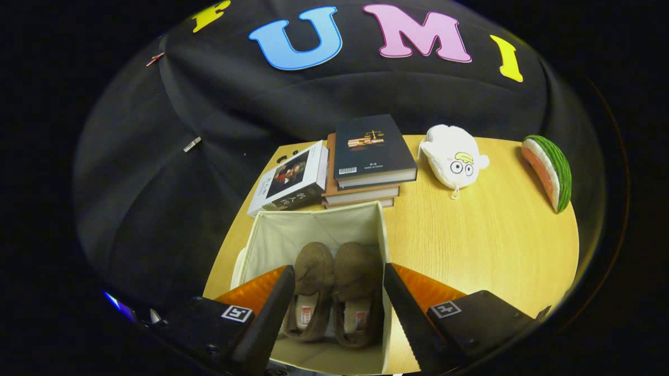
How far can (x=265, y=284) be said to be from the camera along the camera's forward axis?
0.109m

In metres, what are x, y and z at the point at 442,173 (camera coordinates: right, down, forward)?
(0.253, -0.043, 0.378)

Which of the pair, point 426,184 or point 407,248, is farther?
point 426,184

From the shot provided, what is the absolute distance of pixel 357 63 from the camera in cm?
49.5

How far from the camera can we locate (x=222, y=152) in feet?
2.608

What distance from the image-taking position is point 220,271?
40.8cm

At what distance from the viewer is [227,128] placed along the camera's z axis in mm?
719

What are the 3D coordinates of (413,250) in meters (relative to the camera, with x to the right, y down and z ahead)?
(0.158, 0.144, 0.325)

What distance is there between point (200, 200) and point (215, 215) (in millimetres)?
123

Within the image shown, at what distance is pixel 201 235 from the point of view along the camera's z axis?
2.249ft

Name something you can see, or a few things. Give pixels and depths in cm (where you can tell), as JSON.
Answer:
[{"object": "white plush toy", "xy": [452, 155], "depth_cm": 35.4}, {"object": "white-covered book", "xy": [290, 177], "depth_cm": 45.8}, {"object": "cream fabric storage box", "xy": [318, 222], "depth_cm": 27.3}, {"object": "watermelon-slice toy", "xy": [550, 169]}, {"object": "wooden table", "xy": [480, 245], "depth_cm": 27.4}]

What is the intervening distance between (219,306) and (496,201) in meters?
0.538

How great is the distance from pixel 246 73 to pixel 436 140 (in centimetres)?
72.4

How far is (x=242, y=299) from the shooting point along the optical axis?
0.083 m

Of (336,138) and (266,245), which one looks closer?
(266,245)

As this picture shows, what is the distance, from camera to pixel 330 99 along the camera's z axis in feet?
2.056

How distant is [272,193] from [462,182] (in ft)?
1.551

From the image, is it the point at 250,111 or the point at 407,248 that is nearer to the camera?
the point at 407,248
